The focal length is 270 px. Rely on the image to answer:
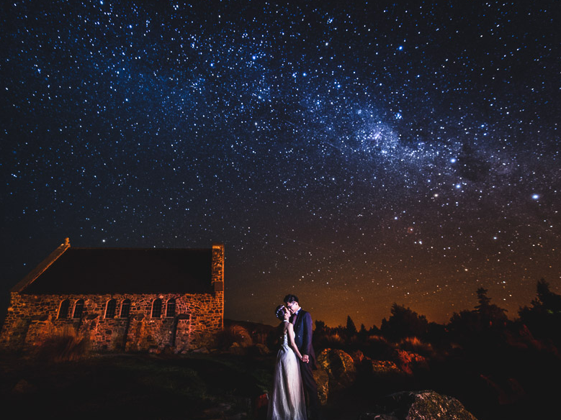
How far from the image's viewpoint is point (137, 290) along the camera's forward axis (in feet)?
63.5

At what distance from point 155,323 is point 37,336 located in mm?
8100

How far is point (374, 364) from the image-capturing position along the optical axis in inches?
348

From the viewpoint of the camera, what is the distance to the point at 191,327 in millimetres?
19131

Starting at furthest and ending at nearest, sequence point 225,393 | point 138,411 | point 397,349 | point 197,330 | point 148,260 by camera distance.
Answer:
1. point 148,260
2. point 197,330
3. point 397,349
4. point 225,393
5. point 138,411

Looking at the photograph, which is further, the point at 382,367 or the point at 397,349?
the point at 397,349

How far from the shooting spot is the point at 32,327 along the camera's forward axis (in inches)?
669

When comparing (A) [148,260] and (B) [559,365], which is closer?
(B) [559,365]

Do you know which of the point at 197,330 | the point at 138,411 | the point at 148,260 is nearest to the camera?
the point at 138,411

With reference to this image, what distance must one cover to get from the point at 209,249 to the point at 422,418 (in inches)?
945

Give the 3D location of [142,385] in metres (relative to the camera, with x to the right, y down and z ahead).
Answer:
(-4.26, 5.44, 7.53)

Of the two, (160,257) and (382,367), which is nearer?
(382,367)

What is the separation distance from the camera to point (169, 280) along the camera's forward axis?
69.1ft

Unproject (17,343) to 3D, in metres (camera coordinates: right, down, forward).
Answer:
(-18.59, 9.55, 16.57)

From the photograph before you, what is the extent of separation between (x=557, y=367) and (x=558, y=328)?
7.34 feet

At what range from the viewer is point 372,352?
11.9 m

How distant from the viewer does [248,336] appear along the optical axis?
749 inches

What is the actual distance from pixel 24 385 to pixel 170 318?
13.2 metres

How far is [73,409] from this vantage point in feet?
17.6

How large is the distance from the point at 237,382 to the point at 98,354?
12.0m

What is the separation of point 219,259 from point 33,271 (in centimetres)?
1479

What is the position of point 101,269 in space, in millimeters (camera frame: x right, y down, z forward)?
(-15548, 5303, 21228)

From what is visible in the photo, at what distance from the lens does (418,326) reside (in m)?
16.6
